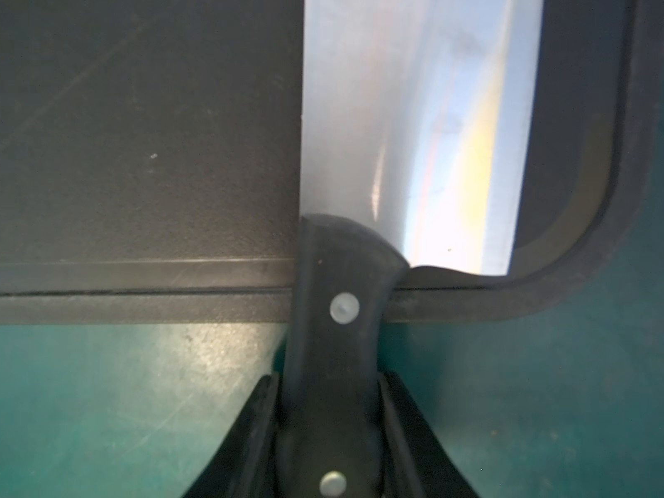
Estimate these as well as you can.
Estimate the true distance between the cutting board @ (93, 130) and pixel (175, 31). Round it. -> 4 cm
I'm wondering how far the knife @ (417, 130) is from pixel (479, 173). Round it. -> 2 cm
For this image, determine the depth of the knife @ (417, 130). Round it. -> 8 cm
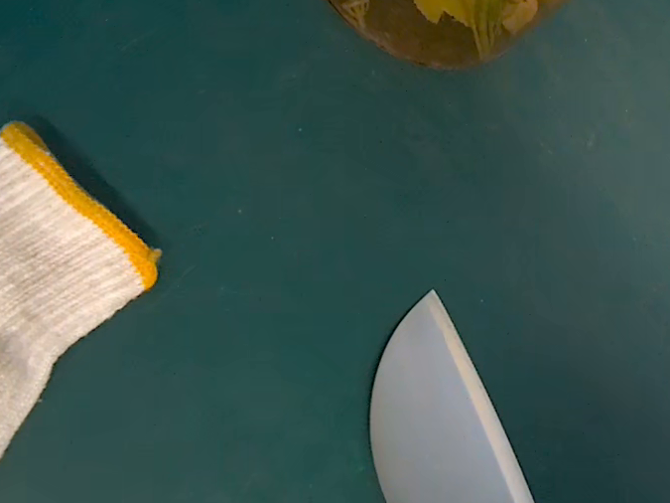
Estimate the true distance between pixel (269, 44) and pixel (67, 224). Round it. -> 11 cm
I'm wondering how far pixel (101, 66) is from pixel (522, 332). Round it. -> 21 cm
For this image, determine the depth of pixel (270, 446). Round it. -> 29 cm
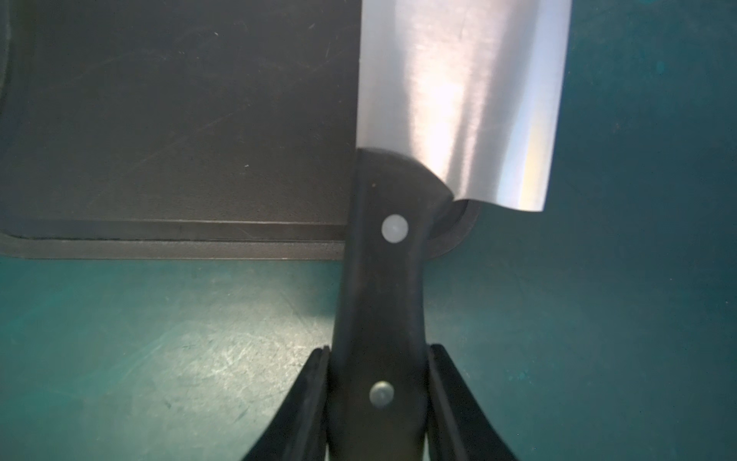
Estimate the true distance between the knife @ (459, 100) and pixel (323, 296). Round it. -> 12 cm
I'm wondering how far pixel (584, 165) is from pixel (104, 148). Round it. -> 31 cm
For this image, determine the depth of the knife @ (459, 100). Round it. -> 8 cm
